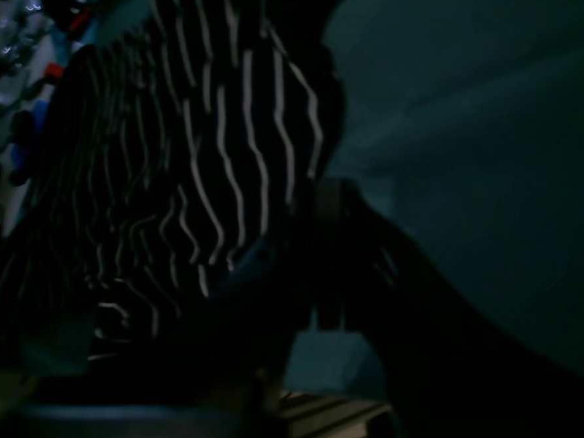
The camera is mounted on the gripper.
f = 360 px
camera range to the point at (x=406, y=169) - 0.198 m.
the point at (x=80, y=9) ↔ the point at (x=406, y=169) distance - 0.778 m.
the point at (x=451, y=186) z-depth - 0.180 m.
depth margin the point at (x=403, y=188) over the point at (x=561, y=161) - 0.048 m.
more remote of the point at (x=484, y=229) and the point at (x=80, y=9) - The point at (x=80, y=9).
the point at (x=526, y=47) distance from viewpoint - 0.166 m.
